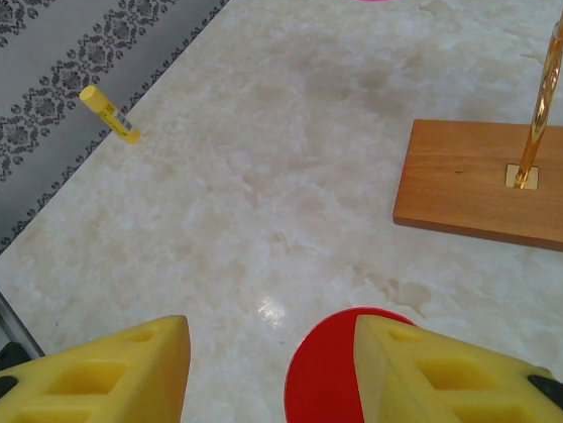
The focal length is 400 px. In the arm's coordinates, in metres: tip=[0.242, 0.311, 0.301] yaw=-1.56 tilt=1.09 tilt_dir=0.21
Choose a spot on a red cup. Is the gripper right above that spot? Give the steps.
Red cup: at (328, 378)
Spot straight below the gripper: (395, 418)
Error right in the picture ≈ -0.017 m
Error up in the picture ≈ 0.009 m
Picture right, in the arm's axes = (cos(yaw), sin(yaw)) = (cos(-1.56), sin(-1.56)) = (0.011, -1.000)
Picture up, in the arm's axes = (-sin(yaw), cos(yaw)) = (1.000, 0.011)
Move = error right × picture right + error up × picture up = -0.017 × (0.011, -1.000) + 0.009 × (1.000, 0.011) = (0.009, 0.017) m
Goal = tip + move = (0.242, 0.311) + (0.009, 0.017) = (0.251, 0.328) m
Distance to move = √(0.009² + 0.017²) = 0.019 m
Lined up (within 0.02 m)? 0.019 < 0.02, so yes
